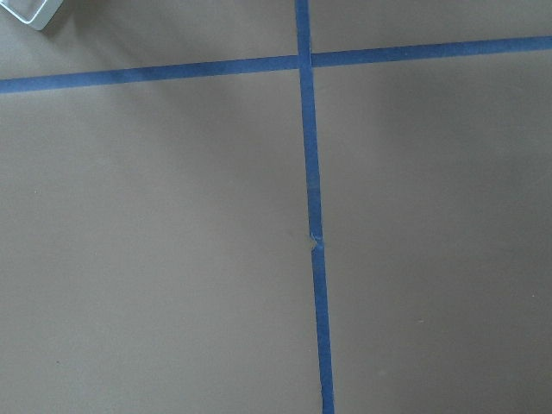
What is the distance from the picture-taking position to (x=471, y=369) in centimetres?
31.7

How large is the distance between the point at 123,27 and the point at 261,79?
10.7 centimetres

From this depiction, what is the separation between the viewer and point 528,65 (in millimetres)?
290

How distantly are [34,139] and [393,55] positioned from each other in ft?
0.90

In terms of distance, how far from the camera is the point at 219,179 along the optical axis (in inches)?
11.90

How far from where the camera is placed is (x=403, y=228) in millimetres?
305

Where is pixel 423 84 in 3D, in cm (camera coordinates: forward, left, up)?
(29.3, -10.8, 9.1)

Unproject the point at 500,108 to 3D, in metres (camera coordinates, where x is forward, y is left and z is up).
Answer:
(0.294, -0.165, 0.074)

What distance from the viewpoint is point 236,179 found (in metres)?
0.30

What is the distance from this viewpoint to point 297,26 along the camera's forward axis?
28.9 centimetres

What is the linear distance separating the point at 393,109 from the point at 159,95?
0.565 ft

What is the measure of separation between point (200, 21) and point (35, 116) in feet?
0.46

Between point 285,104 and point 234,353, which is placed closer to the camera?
point 285,104

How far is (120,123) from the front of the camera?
29.8cm

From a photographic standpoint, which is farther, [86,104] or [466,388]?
[466,388]

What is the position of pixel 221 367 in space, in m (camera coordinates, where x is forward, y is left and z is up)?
(0.319, 0.044, -0.126)

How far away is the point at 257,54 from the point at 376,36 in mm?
87

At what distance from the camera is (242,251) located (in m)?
0.31

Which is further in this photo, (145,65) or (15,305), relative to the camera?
(15,305)

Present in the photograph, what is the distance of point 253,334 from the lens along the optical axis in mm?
315

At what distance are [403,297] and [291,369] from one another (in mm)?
105
